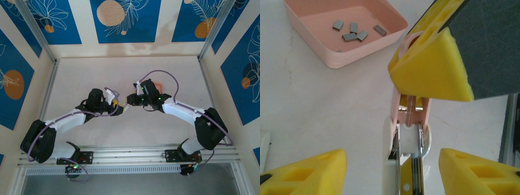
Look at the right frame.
* **the pink tray seen at 362,55 offset from fingertips:** left 49 mm; up 20 mm; forward 199 mm
* **the staples seen at 350,37 offset from gripper (L/R):** left 74 mm
* **Image-frame vertical shift to point the fingers at the staples seen at 350,37:** up
* **remaining stroke from the fingertips to the staples seen at 350,37:** 229 mm
* **Euclidean distance to the stapler seen at 390,154 from fingertips:** 3 mm
